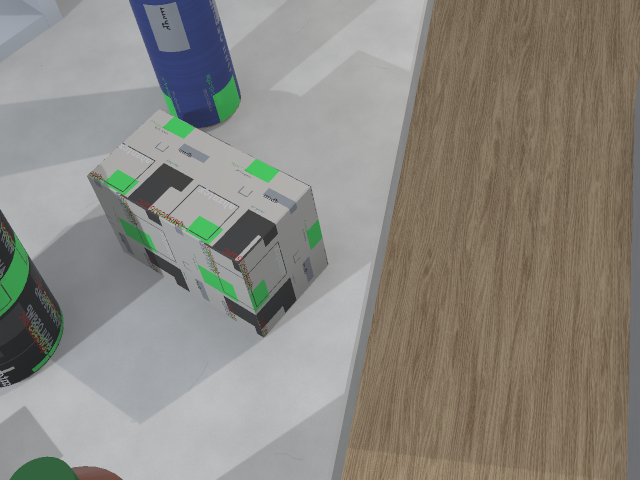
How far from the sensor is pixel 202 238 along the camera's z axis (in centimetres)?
55.7

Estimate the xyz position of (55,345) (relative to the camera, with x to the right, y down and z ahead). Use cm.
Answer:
(-16.0, 6.4, 61.3)

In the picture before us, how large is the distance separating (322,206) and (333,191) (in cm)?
1.4

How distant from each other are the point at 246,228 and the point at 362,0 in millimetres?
294

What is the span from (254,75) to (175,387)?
0.853 feet

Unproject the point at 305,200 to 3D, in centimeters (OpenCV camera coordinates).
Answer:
(-0.8, -2.2, 57.1)

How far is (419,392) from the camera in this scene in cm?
158.1

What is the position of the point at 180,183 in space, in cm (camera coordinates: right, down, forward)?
(-8.1, -3.3, 58.4)

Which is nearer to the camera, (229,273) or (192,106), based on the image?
(229,273)

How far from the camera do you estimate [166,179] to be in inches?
23.12

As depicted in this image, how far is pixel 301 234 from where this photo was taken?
585 millimetres

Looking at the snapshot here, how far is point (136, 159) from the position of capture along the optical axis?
600 mm

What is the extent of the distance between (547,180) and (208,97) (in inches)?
47.69

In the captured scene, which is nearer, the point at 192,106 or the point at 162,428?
the point at 162,428

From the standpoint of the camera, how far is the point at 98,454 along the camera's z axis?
22.51 inches

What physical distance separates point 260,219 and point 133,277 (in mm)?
127

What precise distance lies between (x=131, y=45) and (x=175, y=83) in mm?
124

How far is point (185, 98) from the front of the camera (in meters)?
0.689

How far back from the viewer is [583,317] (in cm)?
162.3

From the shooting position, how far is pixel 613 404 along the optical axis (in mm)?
1524
